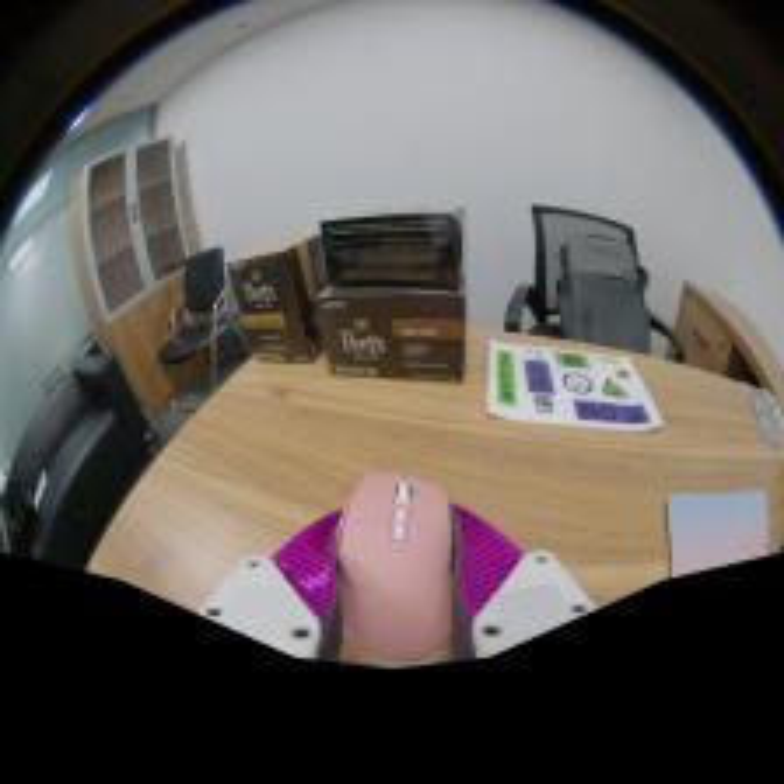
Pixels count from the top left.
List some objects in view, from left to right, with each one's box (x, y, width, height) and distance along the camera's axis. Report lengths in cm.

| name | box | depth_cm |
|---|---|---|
| black office chair | [158, 248, 70, 162] | 160.2 |
| brown coffee box | [228, 238, 98, 126] | 32.2 |
| brown coffee box | [315, 287, 151, 95] | 30.8 |
| sticker sheet | [486, 340, 176, 90] | 30.8 |
| black office chair | [504, 206, 182, 158] | 84.9 |
| black backpack | [556, 234, 95, 120] | 74.7 |

